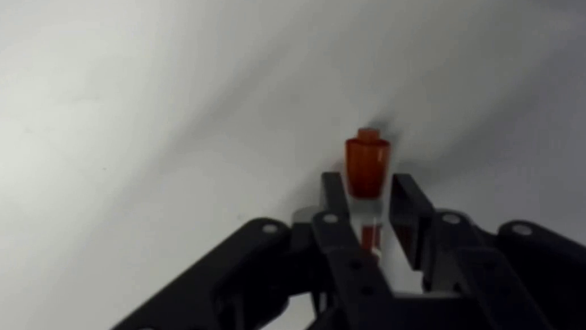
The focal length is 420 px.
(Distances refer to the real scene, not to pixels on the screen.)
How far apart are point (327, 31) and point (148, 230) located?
0.120m

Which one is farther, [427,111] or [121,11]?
[427,111]

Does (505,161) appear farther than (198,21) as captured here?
Yes

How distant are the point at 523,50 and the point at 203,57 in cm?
14.6

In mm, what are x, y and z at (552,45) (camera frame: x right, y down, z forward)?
(121, -56, 194)

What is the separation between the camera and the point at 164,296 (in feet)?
0.306

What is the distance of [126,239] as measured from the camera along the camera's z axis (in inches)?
7.47

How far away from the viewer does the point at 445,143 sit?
19.8cm

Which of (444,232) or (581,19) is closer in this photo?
(444,232)

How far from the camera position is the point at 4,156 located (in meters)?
0.176

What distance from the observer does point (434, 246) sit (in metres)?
0.119

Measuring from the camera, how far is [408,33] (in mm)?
185

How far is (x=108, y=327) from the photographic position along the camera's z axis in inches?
7.78

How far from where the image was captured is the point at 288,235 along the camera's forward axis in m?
0.121

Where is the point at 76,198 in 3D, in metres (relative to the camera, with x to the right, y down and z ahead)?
(-0.096, 0.015, 0.183)

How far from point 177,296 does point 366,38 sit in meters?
0.137

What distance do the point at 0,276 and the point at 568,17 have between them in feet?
0.933
